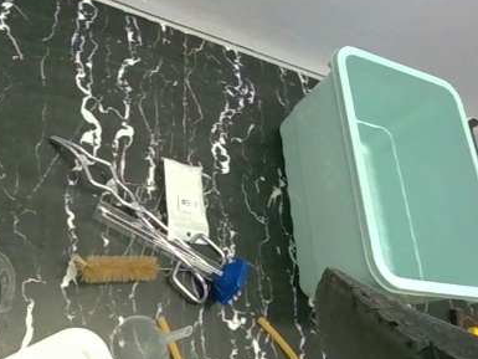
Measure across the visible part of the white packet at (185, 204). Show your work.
True size ≈ 9.4 cm
Opposite edges: (182, 162), (189, 240)
Size in the image = sqrt((189 - 182)^2 + (240 - 162)^2) = 78 px
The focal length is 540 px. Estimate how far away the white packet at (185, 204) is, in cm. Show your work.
Distance from the camera = focal length * true size / size in the image = 540 * 9.4 / 78 = 65.1 cm
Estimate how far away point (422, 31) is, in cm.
76.5
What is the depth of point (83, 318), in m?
0.518
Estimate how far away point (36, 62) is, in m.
0.599
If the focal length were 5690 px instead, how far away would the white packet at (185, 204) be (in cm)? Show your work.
Distance from the camera = focal length * true size / size in the image = 5690 * 9.4 / 78 = 685.7 cm
